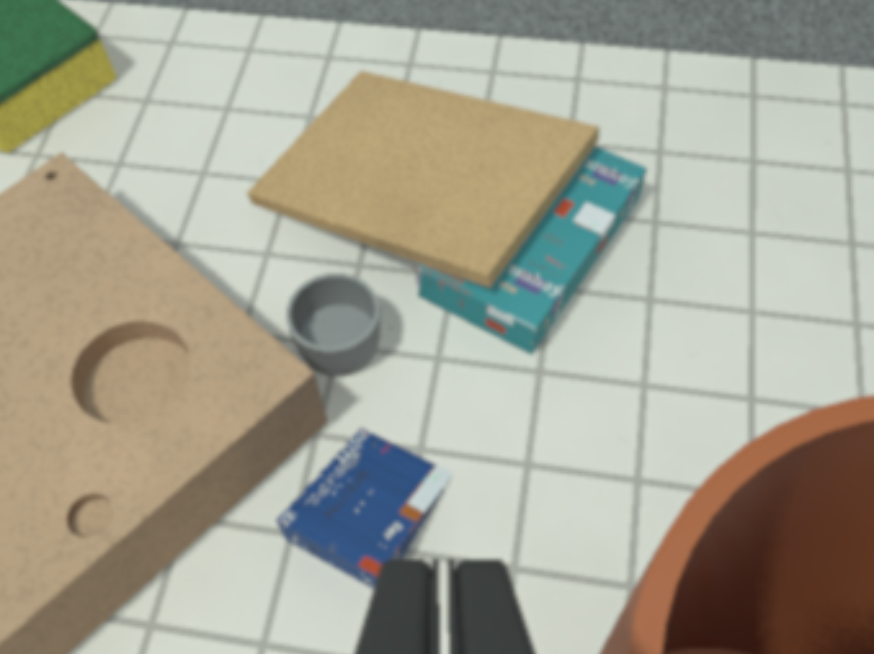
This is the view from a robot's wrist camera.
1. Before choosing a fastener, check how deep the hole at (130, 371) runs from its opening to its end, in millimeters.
12
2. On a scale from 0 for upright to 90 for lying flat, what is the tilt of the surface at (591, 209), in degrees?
90
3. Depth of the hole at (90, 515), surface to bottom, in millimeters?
5
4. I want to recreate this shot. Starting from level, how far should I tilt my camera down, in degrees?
57
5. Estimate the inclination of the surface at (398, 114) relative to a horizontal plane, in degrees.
12
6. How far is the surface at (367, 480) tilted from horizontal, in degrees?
22
